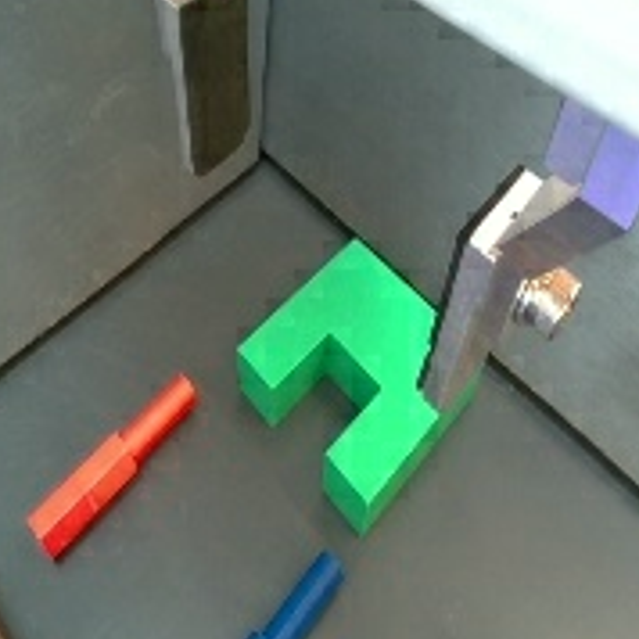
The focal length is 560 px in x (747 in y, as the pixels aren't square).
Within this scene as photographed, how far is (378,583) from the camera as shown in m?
0.284

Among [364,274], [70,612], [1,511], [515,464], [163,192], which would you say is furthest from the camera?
[163,192]

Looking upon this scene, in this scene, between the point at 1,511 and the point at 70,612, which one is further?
the point at 1,511

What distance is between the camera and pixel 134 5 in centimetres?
37.2

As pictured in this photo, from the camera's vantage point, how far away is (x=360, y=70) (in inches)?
15.87

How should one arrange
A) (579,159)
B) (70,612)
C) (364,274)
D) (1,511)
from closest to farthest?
(579,159) < (70,612) < (1,511) < (364,274)

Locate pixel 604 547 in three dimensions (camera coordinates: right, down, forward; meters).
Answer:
(0.151, 0.091, 0.302)

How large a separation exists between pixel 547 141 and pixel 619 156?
0.273m

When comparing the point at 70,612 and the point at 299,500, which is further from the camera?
the point at 299,500

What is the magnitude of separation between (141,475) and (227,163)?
0.191 metres

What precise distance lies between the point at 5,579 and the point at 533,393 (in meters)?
0.306

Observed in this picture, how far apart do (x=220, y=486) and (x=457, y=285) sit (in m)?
0.218

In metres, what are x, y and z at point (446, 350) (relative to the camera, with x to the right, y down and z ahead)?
(0.028, 0.005, 0.126)

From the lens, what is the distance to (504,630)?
0.909 feet

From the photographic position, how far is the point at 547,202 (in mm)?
104

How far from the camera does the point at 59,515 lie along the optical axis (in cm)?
26.9

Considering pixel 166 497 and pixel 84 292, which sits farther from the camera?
pixel 84 292

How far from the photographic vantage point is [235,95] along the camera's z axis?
6.51 inches

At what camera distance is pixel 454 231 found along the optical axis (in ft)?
1.205

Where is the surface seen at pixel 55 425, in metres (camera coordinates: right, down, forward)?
(-0.154, 0.046, 0.316)

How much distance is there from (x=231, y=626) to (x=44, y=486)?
0.121m

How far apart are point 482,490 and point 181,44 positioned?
0.244 metres

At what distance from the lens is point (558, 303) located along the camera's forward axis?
110 millimetres
